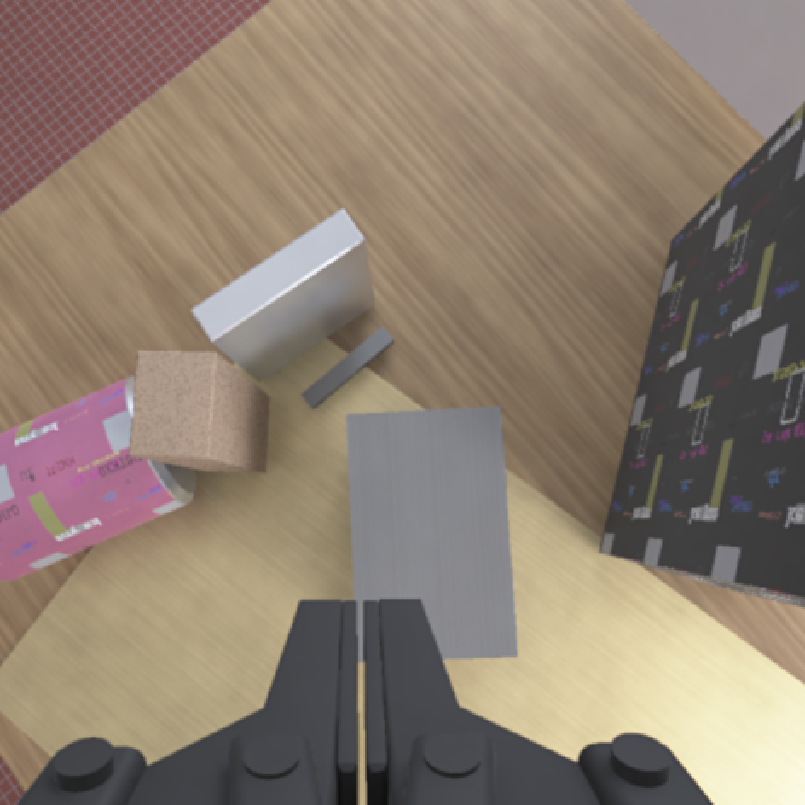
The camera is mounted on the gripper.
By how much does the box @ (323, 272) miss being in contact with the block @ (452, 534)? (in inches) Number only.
2.3
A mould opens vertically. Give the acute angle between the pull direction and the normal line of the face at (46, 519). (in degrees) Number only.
33
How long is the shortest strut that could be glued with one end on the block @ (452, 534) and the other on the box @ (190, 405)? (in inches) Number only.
2.1
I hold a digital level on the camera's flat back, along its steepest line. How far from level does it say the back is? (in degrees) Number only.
8
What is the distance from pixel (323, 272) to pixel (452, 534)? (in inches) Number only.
5.1
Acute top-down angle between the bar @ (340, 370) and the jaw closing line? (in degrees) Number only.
39
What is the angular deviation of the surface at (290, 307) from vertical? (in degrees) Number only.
0
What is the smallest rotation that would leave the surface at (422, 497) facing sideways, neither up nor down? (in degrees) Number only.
90
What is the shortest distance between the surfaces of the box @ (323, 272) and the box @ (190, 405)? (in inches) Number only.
0.3
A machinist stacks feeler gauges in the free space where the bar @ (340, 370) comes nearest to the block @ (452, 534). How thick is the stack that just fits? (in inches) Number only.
1.1
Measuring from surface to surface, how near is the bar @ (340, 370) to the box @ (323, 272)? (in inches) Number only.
0.6
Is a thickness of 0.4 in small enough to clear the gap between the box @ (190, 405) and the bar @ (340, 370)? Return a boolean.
true
